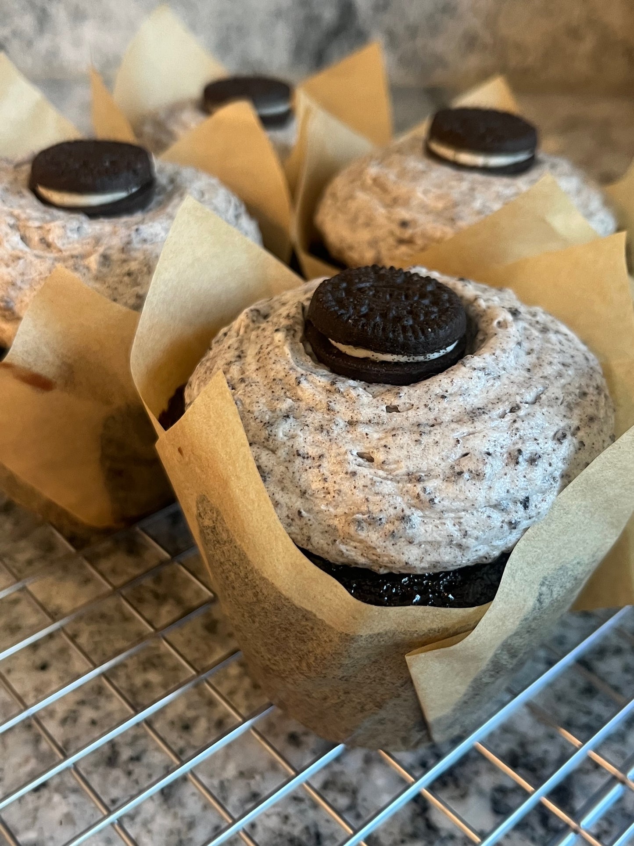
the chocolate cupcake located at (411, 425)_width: 69 millimetres
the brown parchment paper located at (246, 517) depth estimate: 200 millimetres
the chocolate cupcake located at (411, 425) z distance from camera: 209 millimetres
